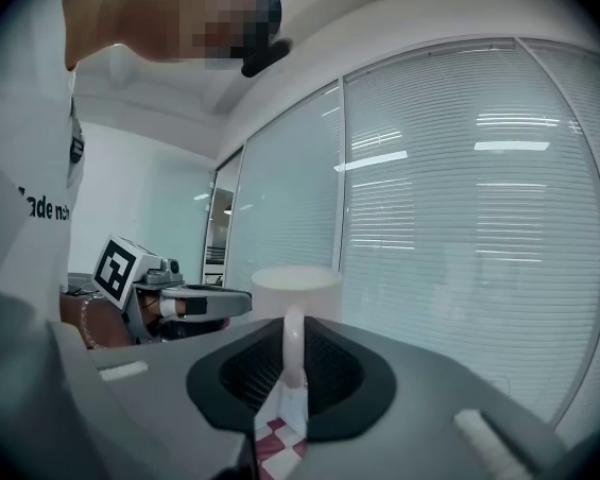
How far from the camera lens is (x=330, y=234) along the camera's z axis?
829mm

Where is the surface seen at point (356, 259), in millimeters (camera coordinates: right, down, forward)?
(262, 91, 721)

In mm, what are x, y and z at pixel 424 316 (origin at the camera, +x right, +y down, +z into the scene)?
(471, 291, 483)

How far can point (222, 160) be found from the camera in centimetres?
215.2

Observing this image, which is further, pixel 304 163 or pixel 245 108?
pixel 245 108

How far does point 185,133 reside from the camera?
6.813ft

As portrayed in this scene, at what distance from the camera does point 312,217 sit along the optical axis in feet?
3.03

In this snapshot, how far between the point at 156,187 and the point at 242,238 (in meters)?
1.82

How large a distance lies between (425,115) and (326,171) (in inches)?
23.58

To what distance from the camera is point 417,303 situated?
51.0cm

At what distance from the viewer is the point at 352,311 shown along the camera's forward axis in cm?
69.4

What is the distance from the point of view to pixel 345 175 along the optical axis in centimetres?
81.2

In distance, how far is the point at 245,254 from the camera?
4.390 ft

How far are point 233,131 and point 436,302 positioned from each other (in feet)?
9.68

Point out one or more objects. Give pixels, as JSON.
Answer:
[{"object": "cup", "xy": [295, 283]}]

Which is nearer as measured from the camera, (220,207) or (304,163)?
(304,163)

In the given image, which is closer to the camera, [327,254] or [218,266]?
[327,254]

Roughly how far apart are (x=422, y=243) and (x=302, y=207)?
68.0cm
